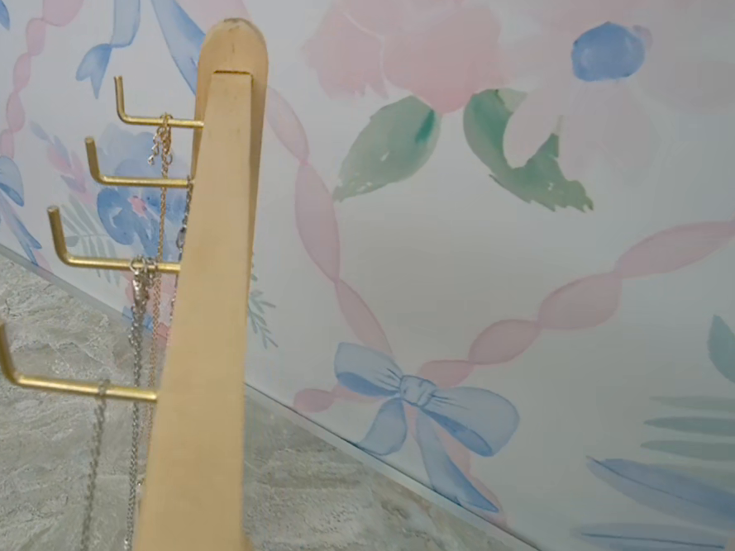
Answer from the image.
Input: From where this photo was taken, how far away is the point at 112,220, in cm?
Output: 56.2
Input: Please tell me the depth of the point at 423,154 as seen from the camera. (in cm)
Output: 41.3
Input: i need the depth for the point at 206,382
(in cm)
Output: 10.1
